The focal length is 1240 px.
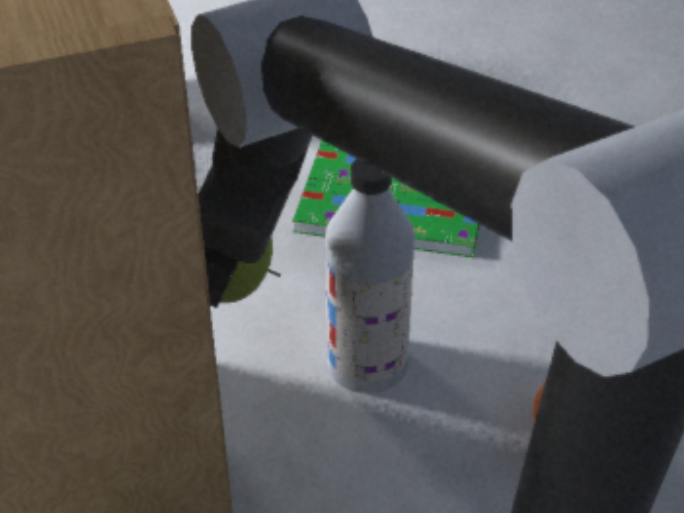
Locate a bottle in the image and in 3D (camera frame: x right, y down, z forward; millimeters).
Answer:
(369, 285), at (20, 22, 936)

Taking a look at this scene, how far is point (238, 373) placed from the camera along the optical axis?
103.8cm

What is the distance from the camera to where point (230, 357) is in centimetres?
105.0

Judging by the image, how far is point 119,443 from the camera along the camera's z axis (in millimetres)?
751

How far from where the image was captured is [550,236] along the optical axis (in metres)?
0.408

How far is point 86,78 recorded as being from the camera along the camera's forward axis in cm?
57.7

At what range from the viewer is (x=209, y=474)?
2.628 ft
